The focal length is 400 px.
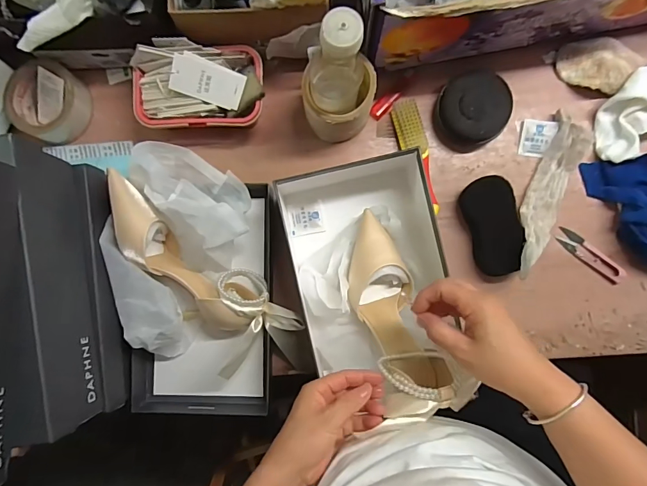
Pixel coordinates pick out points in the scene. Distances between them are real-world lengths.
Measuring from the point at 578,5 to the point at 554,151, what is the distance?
163mm

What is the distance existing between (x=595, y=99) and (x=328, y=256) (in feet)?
1.360

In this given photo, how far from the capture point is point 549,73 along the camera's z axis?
1.889 ft

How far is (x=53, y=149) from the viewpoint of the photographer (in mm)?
581

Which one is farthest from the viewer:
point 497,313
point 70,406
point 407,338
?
point 407,338

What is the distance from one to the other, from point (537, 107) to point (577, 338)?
12.59 inches

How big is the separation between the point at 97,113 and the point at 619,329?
2.577 ft

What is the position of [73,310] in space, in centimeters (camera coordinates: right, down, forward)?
(-27.7, 7.5, 43.3)

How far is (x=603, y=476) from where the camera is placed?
1.008 ft

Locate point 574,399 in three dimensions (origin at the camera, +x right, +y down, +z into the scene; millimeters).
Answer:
(202, 127, 326)

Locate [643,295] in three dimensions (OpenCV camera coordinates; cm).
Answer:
(42.4, 7.2, 54.8)

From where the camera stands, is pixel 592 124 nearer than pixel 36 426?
No

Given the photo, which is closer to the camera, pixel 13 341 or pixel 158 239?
pixel 13 341

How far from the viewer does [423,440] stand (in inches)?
14.38

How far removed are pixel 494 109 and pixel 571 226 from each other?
0.616ft

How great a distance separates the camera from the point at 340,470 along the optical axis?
36.5cm

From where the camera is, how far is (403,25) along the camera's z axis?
467 mm

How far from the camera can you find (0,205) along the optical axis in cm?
35.3

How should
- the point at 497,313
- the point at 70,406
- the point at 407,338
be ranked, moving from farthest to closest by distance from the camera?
the point at 407,338
the point at 70,406
the point at 497,313

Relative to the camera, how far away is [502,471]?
0.345 m

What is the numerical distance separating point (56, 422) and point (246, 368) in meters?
0.235

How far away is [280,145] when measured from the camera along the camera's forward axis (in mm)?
574

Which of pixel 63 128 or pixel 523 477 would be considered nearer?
pixel 523 477
